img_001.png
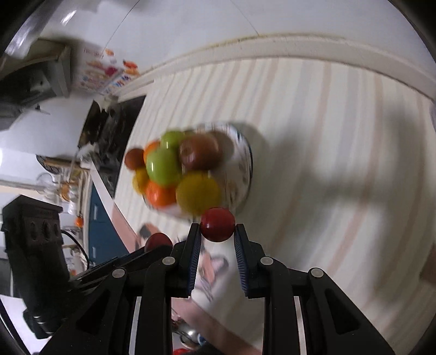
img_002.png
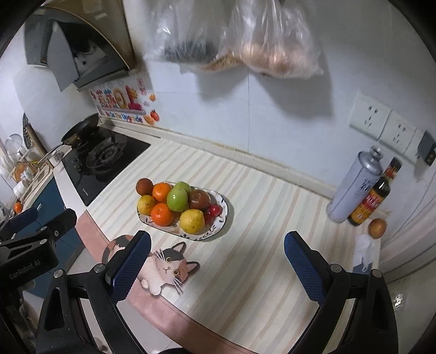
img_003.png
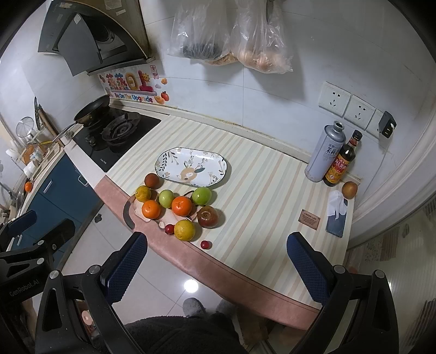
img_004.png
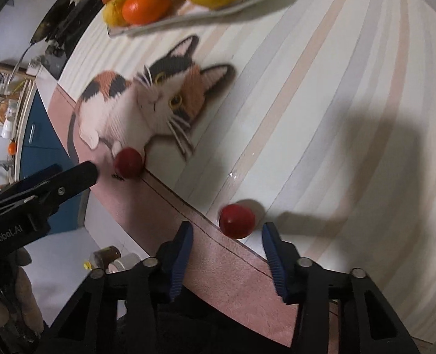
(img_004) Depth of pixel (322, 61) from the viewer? 12.9 cm
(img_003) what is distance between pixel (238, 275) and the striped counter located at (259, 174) 34.8 cm
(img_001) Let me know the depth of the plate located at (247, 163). 21.2 cm
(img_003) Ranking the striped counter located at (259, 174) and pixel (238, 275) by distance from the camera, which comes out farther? the striped counter located at (259, 174)
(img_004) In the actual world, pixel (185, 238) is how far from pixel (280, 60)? 16.6 cm
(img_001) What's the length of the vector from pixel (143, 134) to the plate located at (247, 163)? 37.2 cm
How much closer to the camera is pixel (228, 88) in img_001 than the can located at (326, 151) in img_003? 15.6 cm
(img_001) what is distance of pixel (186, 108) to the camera 34.1 cm
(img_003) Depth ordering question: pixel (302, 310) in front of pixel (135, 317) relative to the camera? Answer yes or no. yes
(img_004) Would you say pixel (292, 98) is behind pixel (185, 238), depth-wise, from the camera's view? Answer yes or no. yes
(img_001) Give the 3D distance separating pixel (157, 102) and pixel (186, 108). 15.8 cm
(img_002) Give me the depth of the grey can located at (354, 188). 29.6 cm
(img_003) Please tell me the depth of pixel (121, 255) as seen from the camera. 8.2 cm
